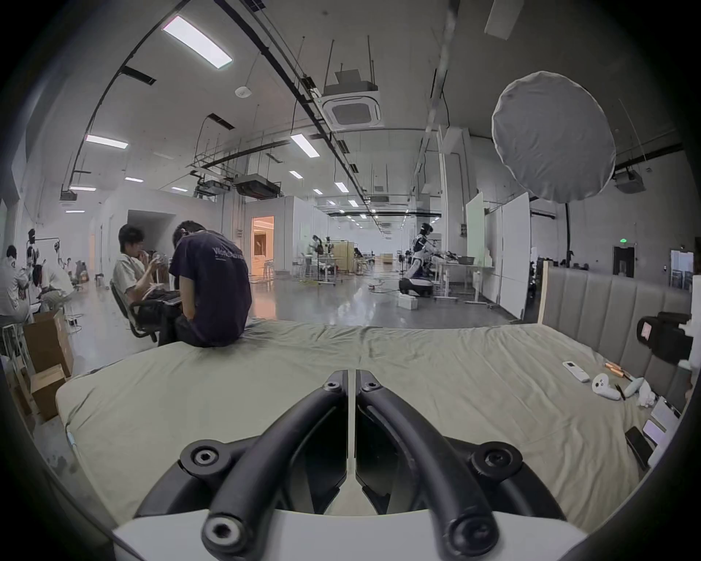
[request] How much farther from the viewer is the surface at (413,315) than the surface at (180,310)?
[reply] about 210 cm
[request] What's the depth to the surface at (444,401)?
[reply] about 45 cm
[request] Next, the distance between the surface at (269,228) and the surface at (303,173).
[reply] about 248 cm
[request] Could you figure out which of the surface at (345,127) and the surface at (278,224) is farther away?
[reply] the surface at (278,224)
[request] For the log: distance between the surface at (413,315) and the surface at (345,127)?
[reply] about 350 cm
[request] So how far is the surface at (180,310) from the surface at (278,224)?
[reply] about 671 cm
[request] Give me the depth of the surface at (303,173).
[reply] about 723 cm
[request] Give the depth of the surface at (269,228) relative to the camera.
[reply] about 714 cm
